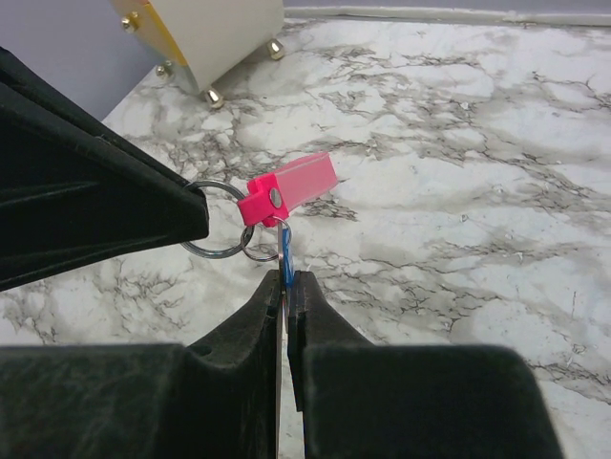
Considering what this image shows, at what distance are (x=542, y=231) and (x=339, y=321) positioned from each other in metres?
0.30

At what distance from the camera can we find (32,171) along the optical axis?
0.338 ft

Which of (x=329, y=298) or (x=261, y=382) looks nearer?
(x=261, y=382)

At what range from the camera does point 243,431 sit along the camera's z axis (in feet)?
0.19

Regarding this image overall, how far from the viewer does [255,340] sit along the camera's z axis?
8.1cm

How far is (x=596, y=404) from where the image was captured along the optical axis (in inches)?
9.88

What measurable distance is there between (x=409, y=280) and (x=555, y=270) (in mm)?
116

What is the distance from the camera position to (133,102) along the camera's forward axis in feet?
2.22

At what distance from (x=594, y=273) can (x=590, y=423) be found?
0.11 meters

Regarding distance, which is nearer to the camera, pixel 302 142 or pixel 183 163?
pixel 302 142

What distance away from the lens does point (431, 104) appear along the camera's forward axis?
17.36 inches

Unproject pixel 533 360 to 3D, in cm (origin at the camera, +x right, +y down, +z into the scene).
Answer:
(16.7, 9.6, 27.5)

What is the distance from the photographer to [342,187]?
41.7cm

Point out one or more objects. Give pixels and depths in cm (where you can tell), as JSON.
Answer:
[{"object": "keyring", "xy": [285, 258]}, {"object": "larger ring", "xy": [218, 222]}, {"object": "pink key", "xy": [291, 185], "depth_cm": 15.2}]

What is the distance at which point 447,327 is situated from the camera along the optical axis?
1.008 feet

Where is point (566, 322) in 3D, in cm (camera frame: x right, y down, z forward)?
(19.6, 6.9, 28.1)

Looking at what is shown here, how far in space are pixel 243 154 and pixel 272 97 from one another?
0.11 m
